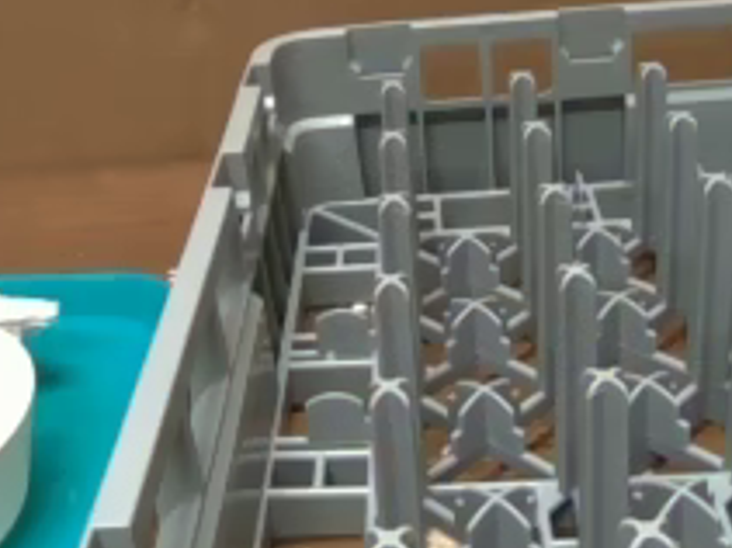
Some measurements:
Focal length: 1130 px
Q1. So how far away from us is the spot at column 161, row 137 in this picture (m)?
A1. Roughly 0.640 m.

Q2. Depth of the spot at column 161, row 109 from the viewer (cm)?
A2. Roughly 63.1 cm.

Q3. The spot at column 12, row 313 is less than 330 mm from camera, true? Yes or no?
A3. No.

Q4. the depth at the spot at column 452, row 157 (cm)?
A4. Roughly 50.4 cm.

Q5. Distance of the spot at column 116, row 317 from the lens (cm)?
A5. Roughly 49.4 cm.

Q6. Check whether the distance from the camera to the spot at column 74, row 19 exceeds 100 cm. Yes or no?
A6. No.

